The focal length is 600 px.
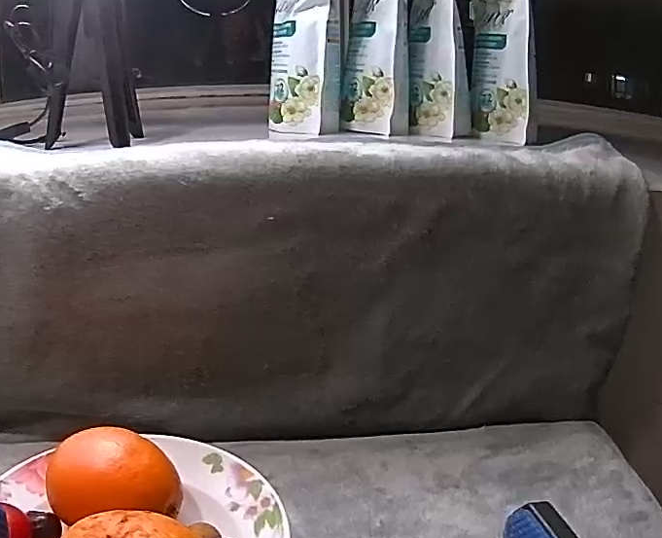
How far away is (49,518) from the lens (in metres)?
0.278

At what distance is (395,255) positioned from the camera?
38.2 centimetres

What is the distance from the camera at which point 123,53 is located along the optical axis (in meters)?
0.440

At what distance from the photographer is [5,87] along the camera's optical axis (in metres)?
1.058

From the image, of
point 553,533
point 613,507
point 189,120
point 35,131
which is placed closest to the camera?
point 553,533

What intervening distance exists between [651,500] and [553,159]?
0.777 feet

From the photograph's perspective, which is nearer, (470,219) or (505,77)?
(470,219)

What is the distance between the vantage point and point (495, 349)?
408 mm

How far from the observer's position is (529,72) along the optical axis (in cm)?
51.2

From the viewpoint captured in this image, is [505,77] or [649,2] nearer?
[505,77]

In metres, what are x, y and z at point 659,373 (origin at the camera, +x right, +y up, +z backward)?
(0.281, -0.079, -0.447)

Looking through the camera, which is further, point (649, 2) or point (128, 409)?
point (649, 2)

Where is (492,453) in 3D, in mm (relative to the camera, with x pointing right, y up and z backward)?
(114, -124, -389)

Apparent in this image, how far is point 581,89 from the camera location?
118.4 centimetres

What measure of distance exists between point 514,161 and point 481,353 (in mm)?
133

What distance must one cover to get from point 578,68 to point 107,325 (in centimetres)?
115.6

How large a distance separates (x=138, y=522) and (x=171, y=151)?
0.230 m

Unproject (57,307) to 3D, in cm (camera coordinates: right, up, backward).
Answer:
(-17.4, -2.3, -35.4)

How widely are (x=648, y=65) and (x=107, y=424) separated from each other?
51.86 inches

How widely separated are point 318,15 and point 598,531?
45.0 centimetres

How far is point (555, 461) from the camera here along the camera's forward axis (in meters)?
0.378

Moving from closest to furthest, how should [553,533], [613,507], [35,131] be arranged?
[553,533]
[613,507]
[35,131]

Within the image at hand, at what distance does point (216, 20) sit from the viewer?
3.580 feet
